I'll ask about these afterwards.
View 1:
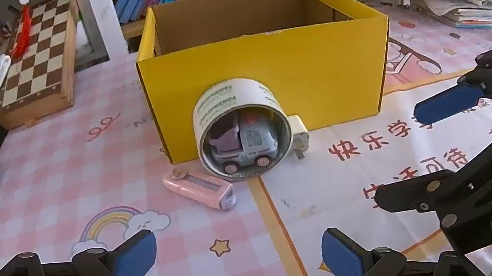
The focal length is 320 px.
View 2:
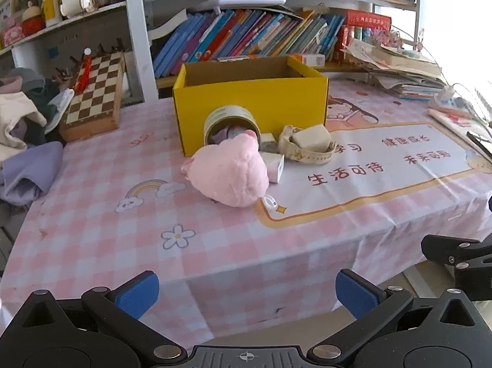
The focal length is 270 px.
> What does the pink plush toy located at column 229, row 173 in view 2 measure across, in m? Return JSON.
{"value_m": 0.088}
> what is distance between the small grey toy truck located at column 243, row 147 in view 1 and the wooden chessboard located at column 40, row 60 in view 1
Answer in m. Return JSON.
{"value_m": 0.423}
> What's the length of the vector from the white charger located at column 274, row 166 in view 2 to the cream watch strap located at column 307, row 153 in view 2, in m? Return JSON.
{"value_m": 0.063}
